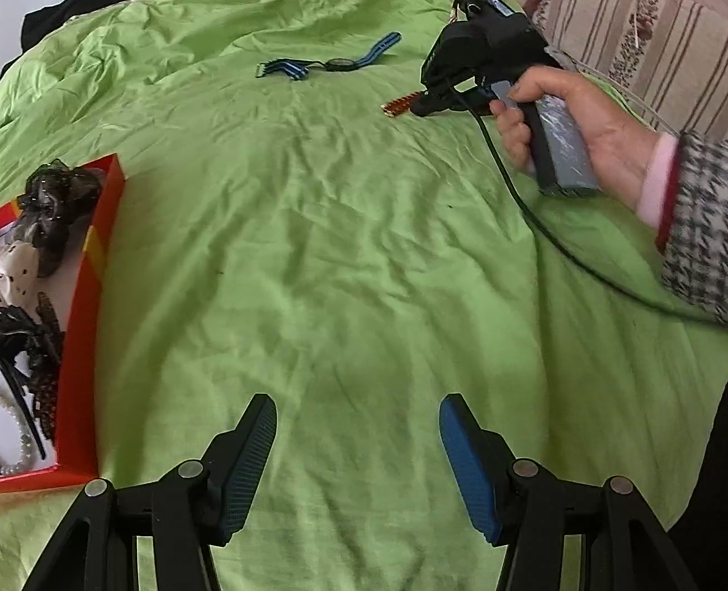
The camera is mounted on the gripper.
### Say how far the point at 476,446 is from the point at 164,524.
a) 4.3 centimetres
b) 7.8 centimetres
b

### Which is the closer of the two, the point at 476,446 or the red tray at 83,330?
a) the point at 476,446
b) the red tray at 83,330
a

### distance from camera to the point at 164,524?
a) 7.9 centimetres
b) 5.0 centimetres
b

### Which is nearest the camera out of the point at 405,148 and the point at 141,363?
a) the point at 405,148
b) the point at 141,363
b

### I'd like to know which is nearer the camera: the point at 111,124 or the point at 313,362.
a) the point at 111,124
b) the point at 313,362
b

### Find the depth of the point at 431,352.
a) 7.2 centimetres
b) 15.5 centimetres
c) 33.4 centimetres
d) 3.4 centimetres
b

